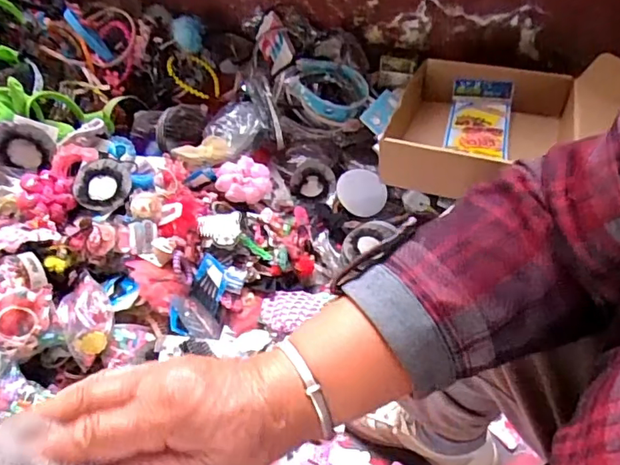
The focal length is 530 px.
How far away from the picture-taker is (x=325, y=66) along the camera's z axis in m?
1.100

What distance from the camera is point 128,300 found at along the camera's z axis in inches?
32.41

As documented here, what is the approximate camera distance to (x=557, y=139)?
1.009 metres

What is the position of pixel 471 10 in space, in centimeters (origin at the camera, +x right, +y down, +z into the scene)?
(36.6, -50.5, 121.1)

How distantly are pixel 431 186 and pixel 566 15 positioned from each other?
0.653 m

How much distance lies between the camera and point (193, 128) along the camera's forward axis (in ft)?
3.835

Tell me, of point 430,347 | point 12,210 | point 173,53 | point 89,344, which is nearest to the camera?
point 430,347

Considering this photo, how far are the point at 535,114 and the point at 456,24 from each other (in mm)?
354

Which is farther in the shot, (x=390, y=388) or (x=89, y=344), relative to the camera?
(x=89, y=344)

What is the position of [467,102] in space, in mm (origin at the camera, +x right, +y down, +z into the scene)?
(305, -252, 1031)

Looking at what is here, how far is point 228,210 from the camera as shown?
984mm

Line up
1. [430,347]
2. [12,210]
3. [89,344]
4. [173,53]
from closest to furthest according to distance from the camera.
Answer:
[430,347]
[89,344]
[12,210]
[173,53]

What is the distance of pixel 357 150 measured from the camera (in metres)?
1.140

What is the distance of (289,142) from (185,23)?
37.2 cm

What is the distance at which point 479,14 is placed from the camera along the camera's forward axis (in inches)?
47.72

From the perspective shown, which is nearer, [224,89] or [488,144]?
[488,144]

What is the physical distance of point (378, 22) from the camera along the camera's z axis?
1291 millimetres

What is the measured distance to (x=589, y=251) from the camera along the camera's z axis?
0.294 meters

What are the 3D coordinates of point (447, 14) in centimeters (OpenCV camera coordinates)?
(31.6, -50.0, 122.3)

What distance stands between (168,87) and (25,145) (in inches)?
16.30

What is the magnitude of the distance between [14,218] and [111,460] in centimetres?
71.9

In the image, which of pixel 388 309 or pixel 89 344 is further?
pixel 89 344

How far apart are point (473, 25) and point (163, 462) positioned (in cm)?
122.7
